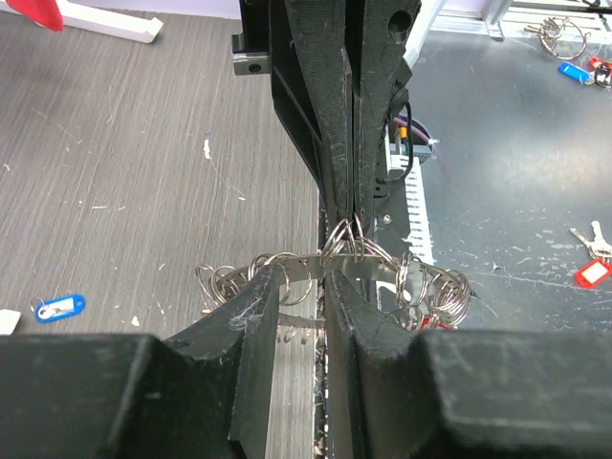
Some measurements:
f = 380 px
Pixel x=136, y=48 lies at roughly 58 centimeters from the camera.
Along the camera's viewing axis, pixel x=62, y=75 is 54 centimeters out.
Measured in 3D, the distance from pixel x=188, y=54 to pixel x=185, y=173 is 23 centimeters.
